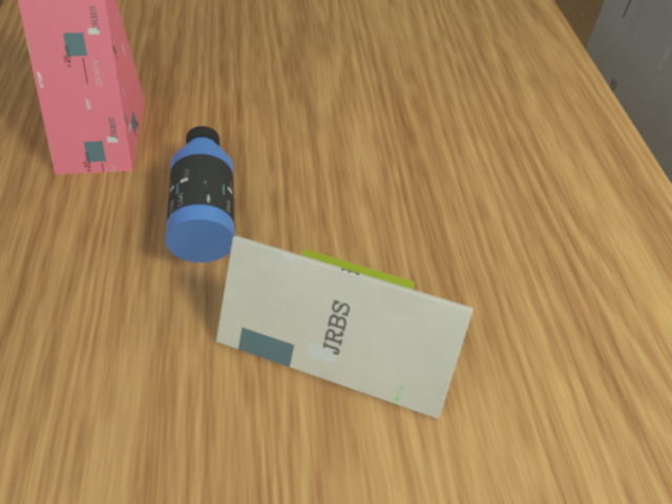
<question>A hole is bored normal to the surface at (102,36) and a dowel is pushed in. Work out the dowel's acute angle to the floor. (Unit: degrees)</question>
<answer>Roughly 29 degrees.</answer>
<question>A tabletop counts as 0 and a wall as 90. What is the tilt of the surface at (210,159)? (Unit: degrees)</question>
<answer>Roughly 24 degrees.</answer>
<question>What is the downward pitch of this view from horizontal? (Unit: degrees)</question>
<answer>Roughly 52 degrees.</answer>
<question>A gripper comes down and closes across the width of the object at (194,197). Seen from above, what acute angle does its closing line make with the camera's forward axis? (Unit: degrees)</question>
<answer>Roughly 83 degrees.</answer>
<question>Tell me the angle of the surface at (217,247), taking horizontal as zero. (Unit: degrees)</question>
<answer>Roughly 90 degrees.</answer>
